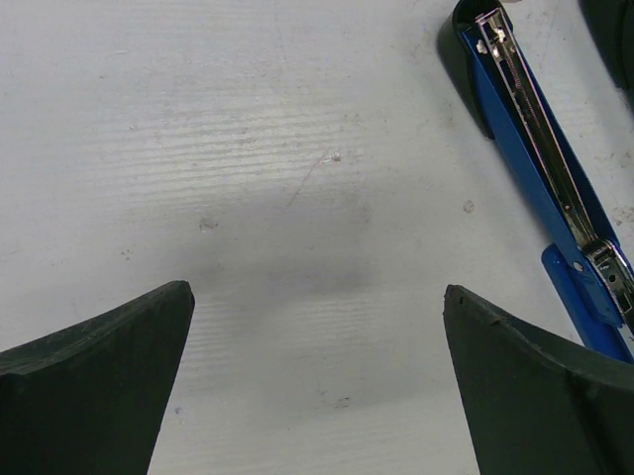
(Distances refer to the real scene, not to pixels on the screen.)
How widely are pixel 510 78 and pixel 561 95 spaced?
0.055 meters

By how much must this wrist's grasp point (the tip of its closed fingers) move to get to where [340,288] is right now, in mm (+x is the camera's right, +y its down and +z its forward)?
(12, 8, 77)

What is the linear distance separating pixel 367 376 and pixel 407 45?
0.578ft

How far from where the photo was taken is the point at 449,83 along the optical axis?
0.727ft

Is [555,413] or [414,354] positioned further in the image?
[414,354]

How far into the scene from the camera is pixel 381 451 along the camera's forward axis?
240 millimetres

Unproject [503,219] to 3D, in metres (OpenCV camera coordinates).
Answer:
(0.104, -0.010, 0.234)

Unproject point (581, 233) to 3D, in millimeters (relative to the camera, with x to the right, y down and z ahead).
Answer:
(136, -2, 214)

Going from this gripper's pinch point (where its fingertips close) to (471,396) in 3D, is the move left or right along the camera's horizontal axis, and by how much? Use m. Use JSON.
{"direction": "right", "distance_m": 0.043}

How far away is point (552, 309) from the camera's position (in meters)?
0.244

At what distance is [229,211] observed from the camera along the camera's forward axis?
214mm

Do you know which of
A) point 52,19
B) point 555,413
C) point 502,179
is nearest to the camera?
point 555,413

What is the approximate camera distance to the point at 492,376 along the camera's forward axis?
102mm

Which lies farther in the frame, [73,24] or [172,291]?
[73,24]

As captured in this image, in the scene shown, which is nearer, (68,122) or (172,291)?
(172,291)

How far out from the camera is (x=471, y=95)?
22.3cm

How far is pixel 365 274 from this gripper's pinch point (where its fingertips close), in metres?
0.082

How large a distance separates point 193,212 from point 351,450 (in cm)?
15.6

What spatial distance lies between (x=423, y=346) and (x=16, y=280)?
0.208m

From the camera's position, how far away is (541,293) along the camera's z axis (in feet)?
0.795

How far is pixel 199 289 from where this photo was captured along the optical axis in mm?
217

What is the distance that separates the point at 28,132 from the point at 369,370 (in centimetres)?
20.4

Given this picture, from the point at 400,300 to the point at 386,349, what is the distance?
2.9cm

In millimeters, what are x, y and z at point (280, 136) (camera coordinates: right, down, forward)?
(-18, -50, 213)

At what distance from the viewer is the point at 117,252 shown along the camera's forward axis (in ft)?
0.688

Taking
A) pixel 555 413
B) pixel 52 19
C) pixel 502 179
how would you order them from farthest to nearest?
1. pixel 502 179
2. pixel 52 19
3. pixel 555 413

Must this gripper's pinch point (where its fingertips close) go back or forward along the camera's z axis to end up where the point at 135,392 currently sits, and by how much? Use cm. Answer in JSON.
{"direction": "back", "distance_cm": 4.1}
